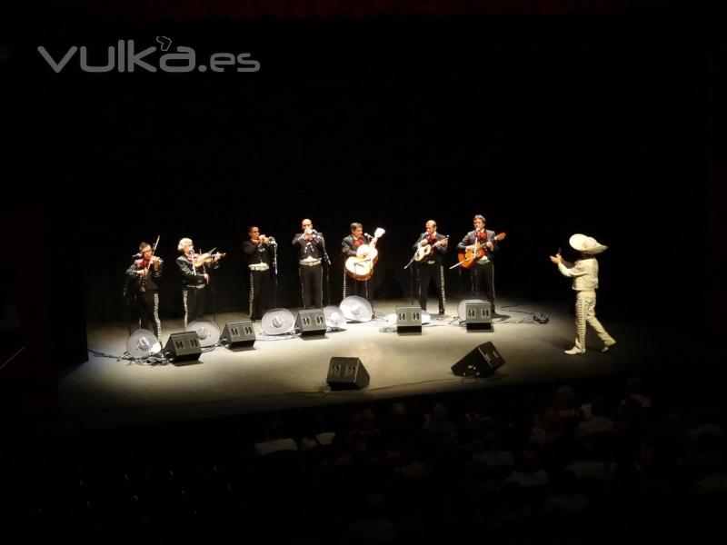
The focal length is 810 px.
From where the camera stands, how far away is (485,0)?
36.0ft

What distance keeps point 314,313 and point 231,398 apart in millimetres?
3444

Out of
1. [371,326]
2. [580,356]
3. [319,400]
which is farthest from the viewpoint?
[371,326]

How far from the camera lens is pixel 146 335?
11.7m

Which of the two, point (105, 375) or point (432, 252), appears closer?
point (105, 375)

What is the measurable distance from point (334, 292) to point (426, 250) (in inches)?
104

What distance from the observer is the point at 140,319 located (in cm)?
1268

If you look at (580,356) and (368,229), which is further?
(368,229)

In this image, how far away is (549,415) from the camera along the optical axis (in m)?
6.77

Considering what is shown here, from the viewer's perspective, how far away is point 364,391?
32.6ft

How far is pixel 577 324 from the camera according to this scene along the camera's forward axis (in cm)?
1148

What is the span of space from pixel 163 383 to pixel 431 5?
613 centimetres

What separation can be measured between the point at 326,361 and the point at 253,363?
1.03 metres

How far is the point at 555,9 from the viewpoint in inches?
440

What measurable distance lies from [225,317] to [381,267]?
3364 mm

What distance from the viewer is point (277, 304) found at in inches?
629

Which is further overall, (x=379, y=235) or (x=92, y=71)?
(x=379, y=235)

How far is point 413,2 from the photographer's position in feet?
35.6

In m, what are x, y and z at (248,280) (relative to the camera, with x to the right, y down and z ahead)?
(-2.19, 0.15, 15.50)

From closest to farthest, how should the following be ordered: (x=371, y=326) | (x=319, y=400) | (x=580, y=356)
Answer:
(x=319, y=400) → (x=580, y=356) → (x=371, y=326)

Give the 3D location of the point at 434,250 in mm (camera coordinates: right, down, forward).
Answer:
(1248, -390, 14219)

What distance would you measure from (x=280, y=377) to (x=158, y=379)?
163 centimetres

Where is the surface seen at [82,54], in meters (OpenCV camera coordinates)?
(-3.53, -2.74, 10.21)
